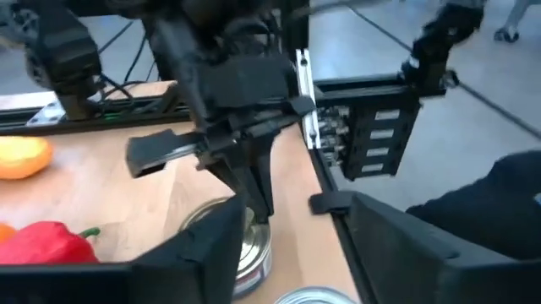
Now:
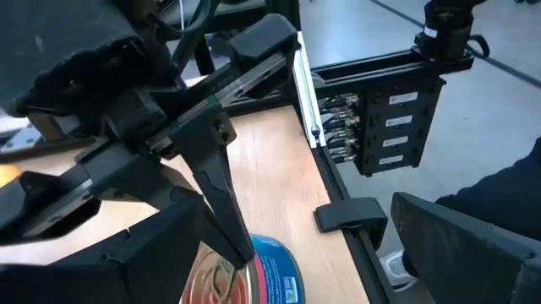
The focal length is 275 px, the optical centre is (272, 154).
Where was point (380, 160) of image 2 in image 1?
[363, 167]
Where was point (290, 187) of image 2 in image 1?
[289, 178]
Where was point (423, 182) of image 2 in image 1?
[397, 192]
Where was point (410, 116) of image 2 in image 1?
[391, 132]
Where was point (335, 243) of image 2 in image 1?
[324, 223]
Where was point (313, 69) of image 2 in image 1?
[314, 82]
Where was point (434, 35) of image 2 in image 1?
[416, 66]
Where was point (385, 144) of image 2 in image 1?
[368, 153]
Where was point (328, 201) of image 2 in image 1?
[320, 191]
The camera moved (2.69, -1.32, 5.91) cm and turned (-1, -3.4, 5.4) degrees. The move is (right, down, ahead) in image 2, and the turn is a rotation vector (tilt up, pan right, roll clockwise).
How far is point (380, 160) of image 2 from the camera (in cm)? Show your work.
In image 1: (363, 167)
Lens distortion: small
With the camera's turn undone = (363, 167) rotated by (1, 3.4, -5.4) degrees = (382, 153)
Shift in y = 153 - 160 = -7 px, too small to triangulate
Depth ≈ 50.1 cm
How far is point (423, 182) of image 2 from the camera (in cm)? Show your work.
In image 1: (397, 192)
Lens distortion: small
With the camera's turn undone = (397, 192) rotated by (1, 3.4, -5.4) degrees = (420, 175)
Shift in y = 175 - 182 = -7 px, too small to triangulate
Depth ≈ 130.1 cm
